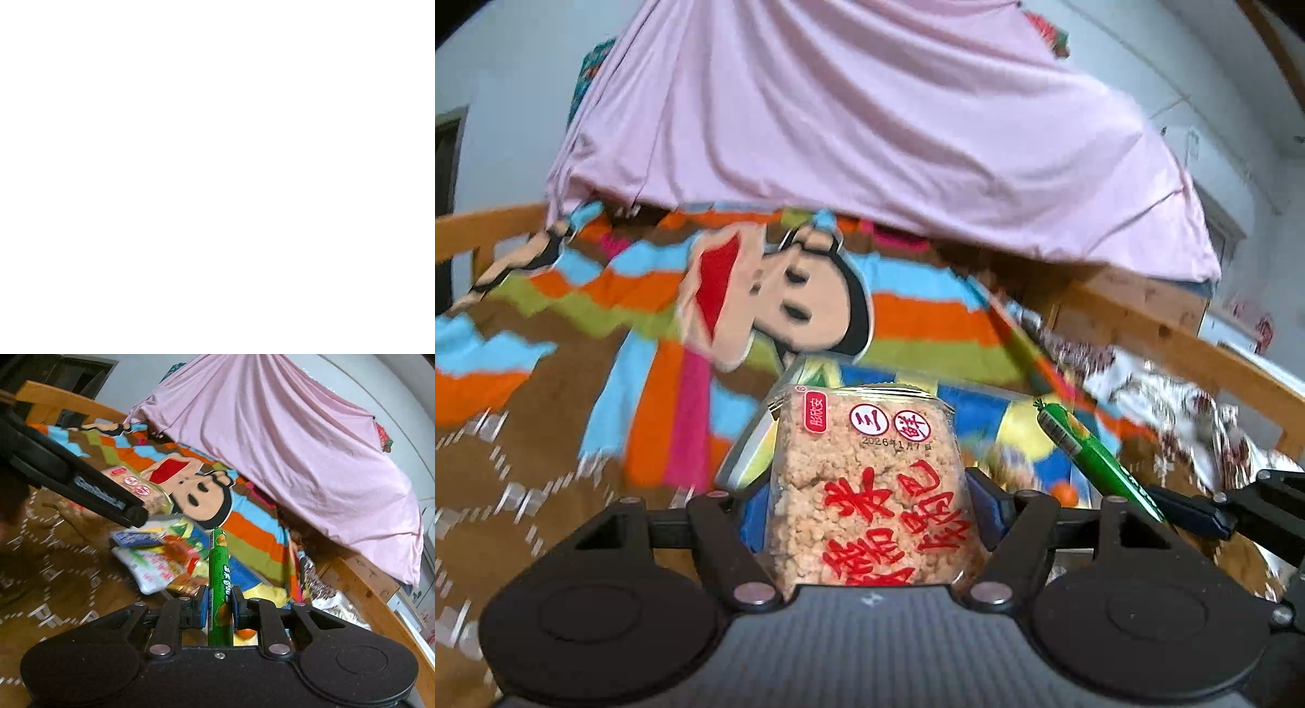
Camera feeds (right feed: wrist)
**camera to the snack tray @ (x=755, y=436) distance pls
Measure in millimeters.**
364 millimeters.

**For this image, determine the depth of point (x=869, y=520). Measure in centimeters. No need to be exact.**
12 centimeters.

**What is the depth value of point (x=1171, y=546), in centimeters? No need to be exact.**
6 centimeters.

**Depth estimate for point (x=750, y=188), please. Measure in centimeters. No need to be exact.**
69 centimeters.

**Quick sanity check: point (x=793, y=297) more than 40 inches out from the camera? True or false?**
False.

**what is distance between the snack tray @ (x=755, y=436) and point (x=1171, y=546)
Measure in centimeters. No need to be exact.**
35 centimeters.

